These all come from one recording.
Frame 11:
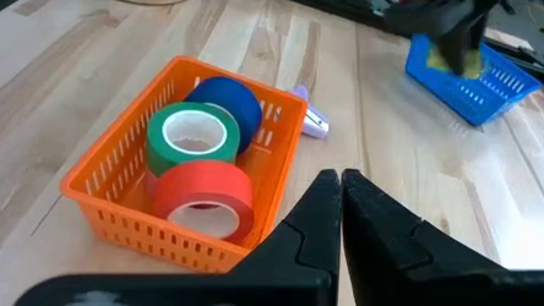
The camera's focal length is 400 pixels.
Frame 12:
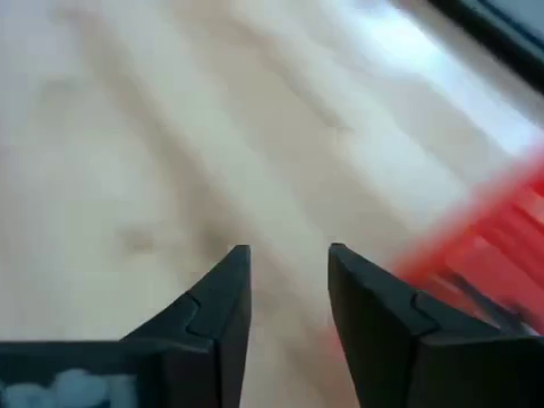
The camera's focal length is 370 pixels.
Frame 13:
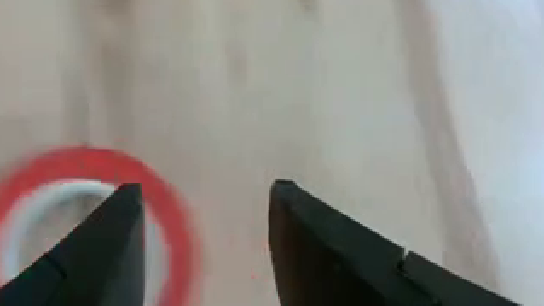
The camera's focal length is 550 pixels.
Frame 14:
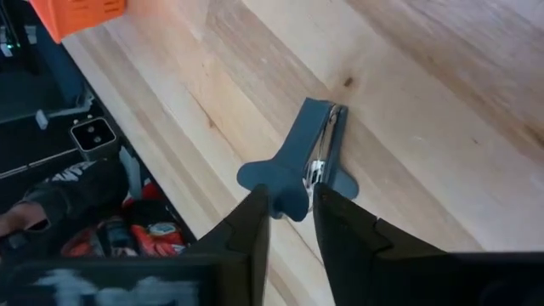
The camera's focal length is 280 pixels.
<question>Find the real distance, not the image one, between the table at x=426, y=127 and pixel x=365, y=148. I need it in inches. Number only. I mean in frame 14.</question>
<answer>1.1</answer>
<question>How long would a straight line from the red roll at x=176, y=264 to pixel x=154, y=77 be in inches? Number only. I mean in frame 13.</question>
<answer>2.4</answer>
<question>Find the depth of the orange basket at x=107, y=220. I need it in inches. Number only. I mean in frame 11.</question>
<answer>8.9</answer>
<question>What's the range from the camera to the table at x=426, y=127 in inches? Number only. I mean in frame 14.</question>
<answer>4.0</answer>
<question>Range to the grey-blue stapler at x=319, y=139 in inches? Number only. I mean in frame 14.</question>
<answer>4.4</answer>
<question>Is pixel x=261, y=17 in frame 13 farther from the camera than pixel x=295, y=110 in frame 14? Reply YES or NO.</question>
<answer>YES</answer>
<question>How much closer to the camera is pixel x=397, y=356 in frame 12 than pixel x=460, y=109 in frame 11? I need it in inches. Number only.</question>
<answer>15.8</answer>
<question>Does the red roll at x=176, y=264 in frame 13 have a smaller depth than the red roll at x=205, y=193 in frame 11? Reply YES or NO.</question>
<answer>YES</answer>
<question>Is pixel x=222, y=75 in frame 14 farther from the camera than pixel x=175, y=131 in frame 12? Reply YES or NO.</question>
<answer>NO</answer>
